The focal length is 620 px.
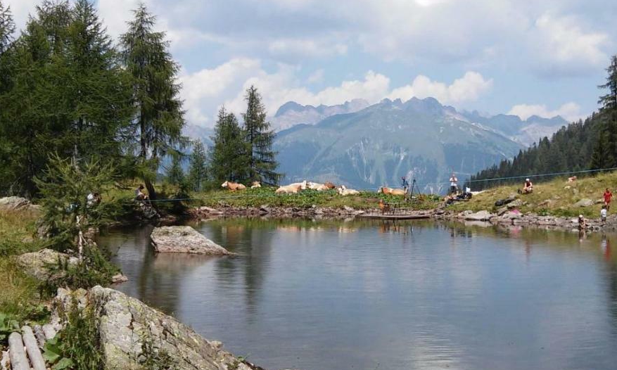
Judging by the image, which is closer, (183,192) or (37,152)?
(37,152)

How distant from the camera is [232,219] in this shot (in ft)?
196

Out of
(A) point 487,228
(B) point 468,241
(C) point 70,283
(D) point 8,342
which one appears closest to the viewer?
(D) point 8,342

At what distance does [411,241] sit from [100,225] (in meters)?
24.1

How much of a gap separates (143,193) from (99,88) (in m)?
12.4

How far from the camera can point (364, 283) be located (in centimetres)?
2491

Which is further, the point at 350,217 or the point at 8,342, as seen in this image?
the point at 350,217

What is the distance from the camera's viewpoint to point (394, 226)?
51107mm

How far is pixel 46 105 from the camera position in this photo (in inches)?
1659

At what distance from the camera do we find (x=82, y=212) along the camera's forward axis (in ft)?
64.2

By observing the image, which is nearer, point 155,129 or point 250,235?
point 250,235

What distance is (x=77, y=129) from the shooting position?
44389 mm

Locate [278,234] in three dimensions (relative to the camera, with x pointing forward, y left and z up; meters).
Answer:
(45.34, 2.14, -3.59)

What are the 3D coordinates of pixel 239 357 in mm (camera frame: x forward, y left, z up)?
(14051, 1520, -3850)

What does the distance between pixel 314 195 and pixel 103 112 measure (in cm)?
2905

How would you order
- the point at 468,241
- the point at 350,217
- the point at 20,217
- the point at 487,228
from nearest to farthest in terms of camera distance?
1. the point at 20,217
2. the point at 468,241
3. the point at 487,228
4. the point at 350,217

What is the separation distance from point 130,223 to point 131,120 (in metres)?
8.18

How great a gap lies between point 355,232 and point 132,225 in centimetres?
1765

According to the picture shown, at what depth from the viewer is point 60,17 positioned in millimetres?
54984

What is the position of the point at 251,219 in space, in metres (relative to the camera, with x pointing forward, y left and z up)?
(59.55, 5.32, -3.30)

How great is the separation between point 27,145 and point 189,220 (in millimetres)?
16101

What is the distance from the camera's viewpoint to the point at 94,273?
1816cm

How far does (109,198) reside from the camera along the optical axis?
20.5 metres
